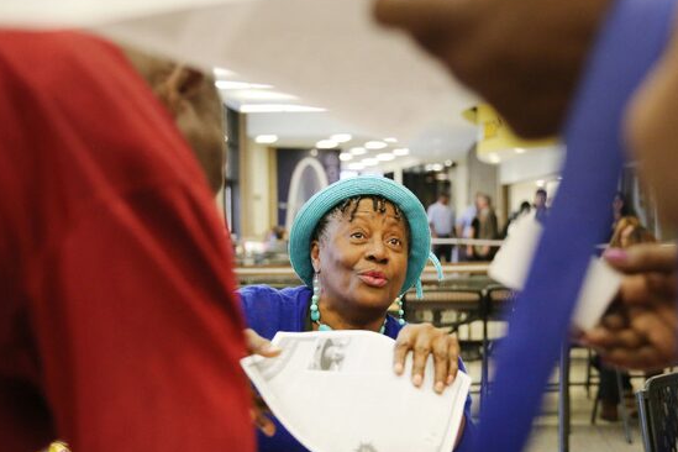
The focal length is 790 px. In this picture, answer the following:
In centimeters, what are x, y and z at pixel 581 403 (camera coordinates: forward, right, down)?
(604, 190, 139)

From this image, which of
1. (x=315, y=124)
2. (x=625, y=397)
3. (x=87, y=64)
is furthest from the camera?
(x=315, y=124)

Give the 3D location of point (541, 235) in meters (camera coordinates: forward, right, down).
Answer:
(0.48, 0.12, 0.01)

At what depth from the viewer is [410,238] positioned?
2.15 m

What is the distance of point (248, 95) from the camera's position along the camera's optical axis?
46.1 feet

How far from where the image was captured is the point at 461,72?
19.1 inches

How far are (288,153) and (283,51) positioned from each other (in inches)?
823

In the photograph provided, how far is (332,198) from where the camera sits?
2105 mm

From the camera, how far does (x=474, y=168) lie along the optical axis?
2139 cm

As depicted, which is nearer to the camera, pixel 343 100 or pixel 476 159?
pixel 343 100

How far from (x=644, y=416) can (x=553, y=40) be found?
1.56 metres

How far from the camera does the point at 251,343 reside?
123 centimetres

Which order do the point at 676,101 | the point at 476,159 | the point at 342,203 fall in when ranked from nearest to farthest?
the point at 676,101, the point at 342,203, the point at 476,159

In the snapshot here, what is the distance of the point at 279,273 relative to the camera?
6.11 metres

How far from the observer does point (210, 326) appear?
22.8 inches

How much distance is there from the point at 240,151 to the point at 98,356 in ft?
57.9

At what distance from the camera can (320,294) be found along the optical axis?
210cm

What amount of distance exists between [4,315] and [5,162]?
0.11m

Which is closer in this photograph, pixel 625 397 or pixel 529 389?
pixel 529 389

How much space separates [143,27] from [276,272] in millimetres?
5645

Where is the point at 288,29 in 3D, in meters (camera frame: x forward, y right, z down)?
(0.54, -0.03, -0.13)

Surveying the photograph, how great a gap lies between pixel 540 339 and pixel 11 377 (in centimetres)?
45

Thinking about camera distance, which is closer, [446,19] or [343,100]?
[446,19]
